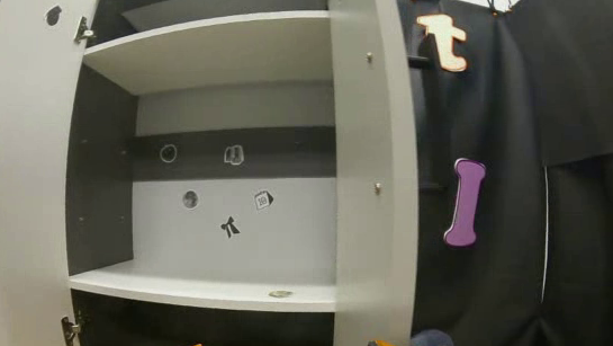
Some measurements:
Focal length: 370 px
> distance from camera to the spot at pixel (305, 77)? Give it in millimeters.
792 mm
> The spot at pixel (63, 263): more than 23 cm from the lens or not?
yes
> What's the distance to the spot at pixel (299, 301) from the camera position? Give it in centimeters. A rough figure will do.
48 cm
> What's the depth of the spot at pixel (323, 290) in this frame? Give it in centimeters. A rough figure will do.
56 cm
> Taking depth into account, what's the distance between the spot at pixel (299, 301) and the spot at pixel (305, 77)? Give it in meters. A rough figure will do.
0.55 m
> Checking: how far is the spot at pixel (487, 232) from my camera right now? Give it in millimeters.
1107 mm
